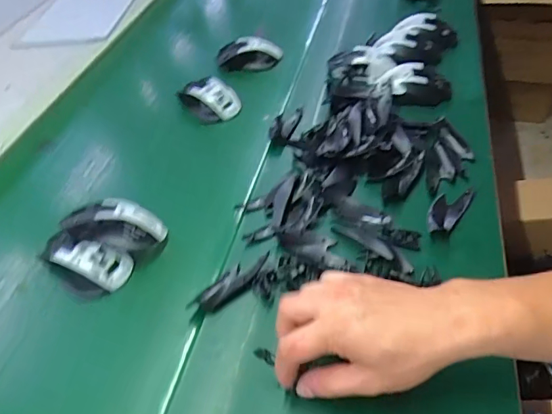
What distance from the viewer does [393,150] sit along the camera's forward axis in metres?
0.620

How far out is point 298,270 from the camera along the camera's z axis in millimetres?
495

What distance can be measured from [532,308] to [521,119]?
1579mm

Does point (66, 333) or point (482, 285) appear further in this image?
point (66, 333)

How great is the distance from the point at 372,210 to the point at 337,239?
63 mm

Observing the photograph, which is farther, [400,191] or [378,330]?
[400,191]

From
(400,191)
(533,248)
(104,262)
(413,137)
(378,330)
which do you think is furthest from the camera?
(533,248)

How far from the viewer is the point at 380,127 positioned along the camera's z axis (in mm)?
637

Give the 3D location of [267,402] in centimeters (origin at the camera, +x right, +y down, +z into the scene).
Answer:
(-0.7, 17.7, 42.5)

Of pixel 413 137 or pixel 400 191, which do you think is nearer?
pixel 400 191

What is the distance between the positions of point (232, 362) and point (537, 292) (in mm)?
269

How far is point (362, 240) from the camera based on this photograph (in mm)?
517

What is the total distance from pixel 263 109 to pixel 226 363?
1.857 ft

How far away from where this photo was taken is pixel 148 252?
537 millimetres

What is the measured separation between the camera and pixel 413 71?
27.94 inches

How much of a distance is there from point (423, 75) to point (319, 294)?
1.485 feet

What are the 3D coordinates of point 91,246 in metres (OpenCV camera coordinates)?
(-0.205, 0.044, 0.521)

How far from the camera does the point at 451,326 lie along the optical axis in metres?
0.347

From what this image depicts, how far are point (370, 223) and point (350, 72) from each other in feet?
1.006

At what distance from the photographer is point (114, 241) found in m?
0.521

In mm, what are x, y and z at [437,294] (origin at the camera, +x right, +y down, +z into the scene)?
(129, 70, 377)

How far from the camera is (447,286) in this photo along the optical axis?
380 millimetres

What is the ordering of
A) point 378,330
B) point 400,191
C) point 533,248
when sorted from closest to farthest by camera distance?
point 378,330 → point 400,191 → point 533,248
